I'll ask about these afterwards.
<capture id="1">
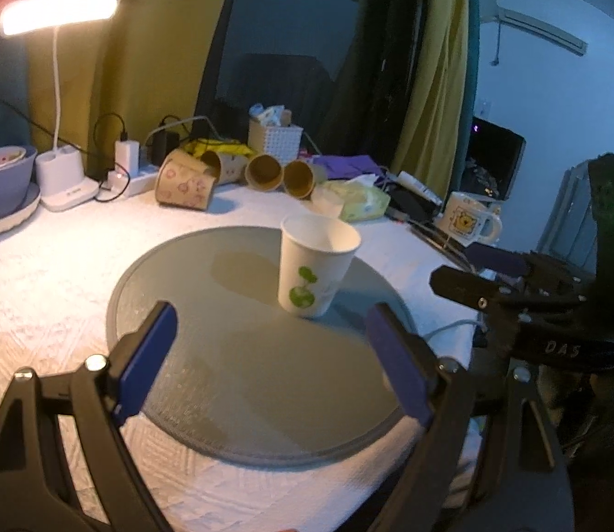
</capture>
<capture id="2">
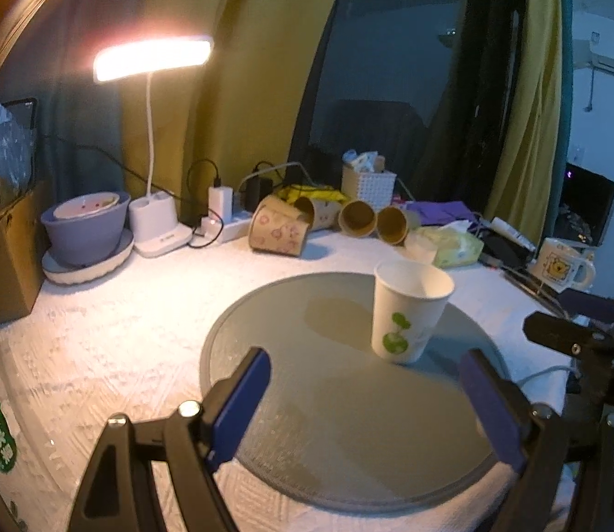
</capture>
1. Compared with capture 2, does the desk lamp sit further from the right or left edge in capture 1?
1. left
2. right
2.
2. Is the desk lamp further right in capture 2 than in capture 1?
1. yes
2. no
1.
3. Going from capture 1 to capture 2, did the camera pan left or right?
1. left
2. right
1.
